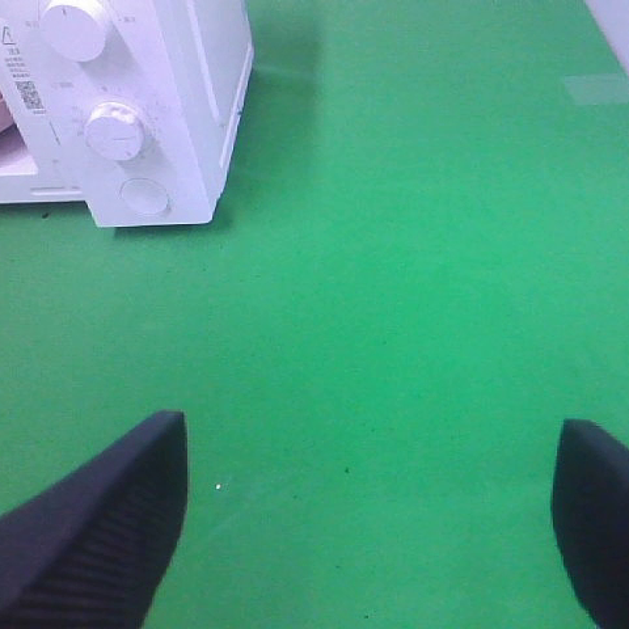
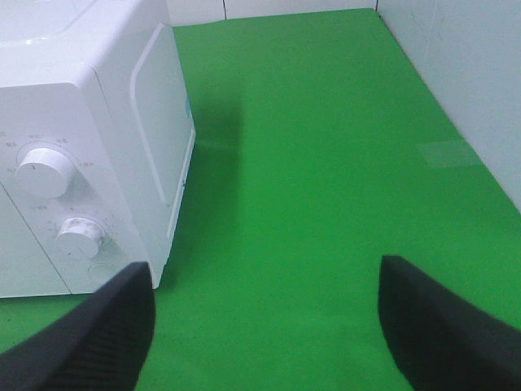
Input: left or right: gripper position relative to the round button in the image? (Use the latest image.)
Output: right
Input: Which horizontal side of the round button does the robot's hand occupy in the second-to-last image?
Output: right
